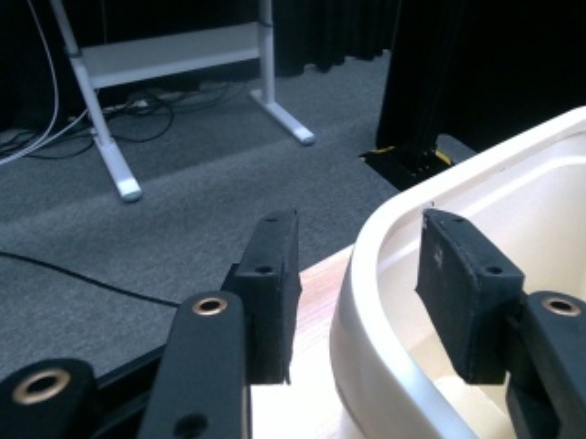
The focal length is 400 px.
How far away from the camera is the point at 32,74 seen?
1.565 m

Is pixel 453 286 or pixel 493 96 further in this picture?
pixel 493 96

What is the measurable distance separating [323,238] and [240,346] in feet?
4.201

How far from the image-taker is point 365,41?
233.1 cm

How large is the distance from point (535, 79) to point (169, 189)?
126.2 cm

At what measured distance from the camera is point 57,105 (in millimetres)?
1638

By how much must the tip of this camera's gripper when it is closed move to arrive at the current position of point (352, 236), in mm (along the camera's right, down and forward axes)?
(186, 51, 1235)

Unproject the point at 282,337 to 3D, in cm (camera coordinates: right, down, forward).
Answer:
(-0.2, 2.4, 8.3)

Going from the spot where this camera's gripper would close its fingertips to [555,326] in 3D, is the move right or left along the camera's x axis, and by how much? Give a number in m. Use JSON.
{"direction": "right", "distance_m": 0.024}

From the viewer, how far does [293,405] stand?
1.175ft

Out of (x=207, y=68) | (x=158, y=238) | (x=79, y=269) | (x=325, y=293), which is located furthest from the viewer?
(x=207, y=68)

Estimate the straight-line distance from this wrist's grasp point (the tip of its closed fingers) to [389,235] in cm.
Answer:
2.2

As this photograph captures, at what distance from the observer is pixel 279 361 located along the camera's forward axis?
0.273 feet

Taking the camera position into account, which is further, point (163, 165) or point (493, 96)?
point (163, 165)

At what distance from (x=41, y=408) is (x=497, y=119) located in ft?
4.826

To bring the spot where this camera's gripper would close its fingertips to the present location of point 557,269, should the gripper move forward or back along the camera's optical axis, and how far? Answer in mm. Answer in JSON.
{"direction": "forward", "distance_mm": 81}

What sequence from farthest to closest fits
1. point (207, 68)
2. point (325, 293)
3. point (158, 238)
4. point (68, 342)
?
point (207, 68), point (158, 238), point (68, 342), point (325, 293)

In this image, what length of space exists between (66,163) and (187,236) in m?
0.639

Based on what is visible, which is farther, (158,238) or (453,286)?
(158,238)

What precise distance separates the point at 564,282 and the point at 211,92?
2.012 m

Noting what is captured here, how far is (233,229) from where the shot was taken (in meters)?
1.355

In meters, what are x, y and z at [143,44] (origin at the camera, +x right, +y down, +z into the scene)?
(-0.558, -0.658, 1.531)

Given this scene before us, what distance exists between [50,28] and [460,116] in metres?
1.503

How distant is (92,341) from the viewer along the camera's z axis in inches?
41.79

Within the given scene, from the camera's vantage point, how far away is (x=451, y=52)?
1.229 m

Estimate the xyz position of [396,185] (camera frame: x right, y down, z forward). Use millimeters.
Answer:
(406, -133, 1532)

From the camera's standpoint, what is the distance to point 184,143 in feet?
5.579
